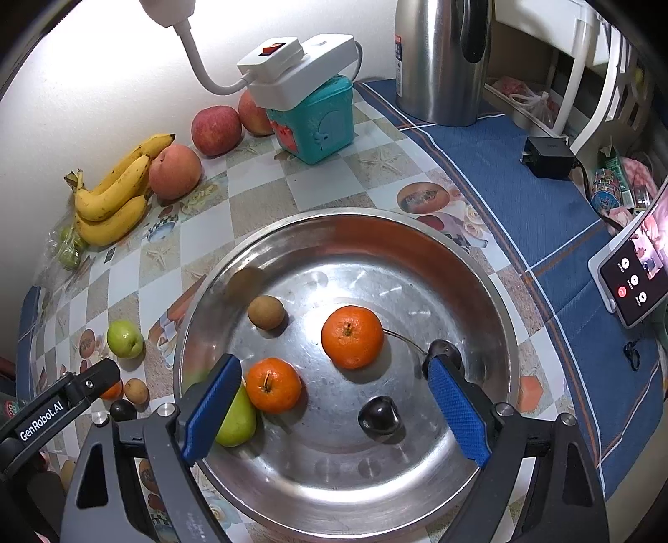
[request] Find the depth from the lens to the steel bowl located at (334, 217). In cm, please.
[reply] ~18.7cm
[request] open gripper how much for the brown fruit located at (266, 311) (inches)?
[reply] ~1.1in
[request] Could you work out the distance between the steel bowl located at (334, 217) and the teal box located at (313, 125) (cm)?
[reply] ~10.9cm
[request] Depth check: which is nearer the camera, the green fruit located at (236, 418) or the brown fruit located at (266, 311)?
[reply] the green fruit
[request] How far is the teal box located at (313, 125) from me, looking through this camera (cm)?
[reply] ~21.2cm
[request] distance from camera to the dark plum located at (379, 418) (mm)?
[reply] ~139mm
